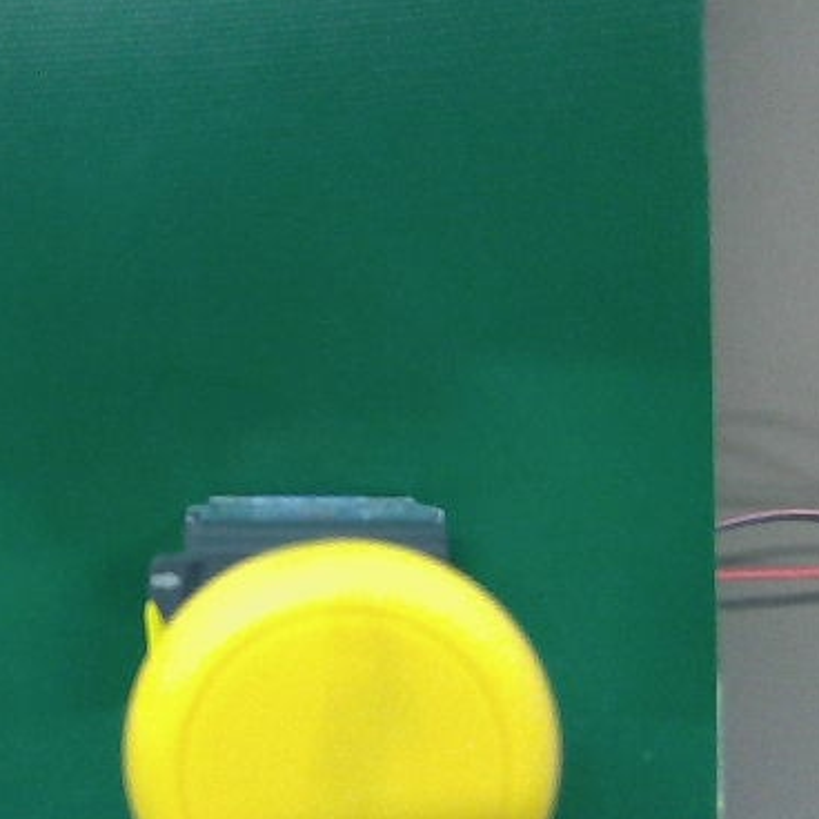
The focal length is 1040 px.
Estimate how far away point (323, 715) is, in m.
0.135
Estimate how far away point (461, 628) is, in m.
0.135
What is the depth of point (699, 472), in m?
0.160
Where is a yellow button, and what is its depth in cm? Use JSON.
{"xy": [341, 751], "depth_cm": 13.6}
